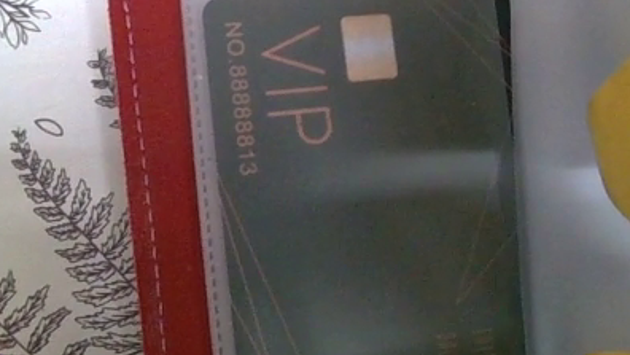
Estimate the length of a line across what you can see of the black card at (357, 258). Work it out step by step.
True span ≈ 4.7 cm
Opposite edges: (226, 269), (516, 245)
Apparent span = √((516 − 226)² + (269 − 245)²) = 291 px
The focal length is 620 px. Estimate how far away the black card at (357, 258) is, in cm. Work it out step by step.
Distance = focal length × true span / apparent span = 620 × 4.7 / 291 = 10.0 cm
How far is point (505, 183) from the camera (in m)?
0.10
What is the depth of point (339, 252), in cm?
9.8
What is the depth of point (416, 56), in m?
0.10
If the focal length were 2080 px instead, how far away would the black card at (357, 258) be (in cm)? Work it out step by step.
Distance = focal length × true span / apparent span = 2080 × 4.7 / 291 = 33.6 cm
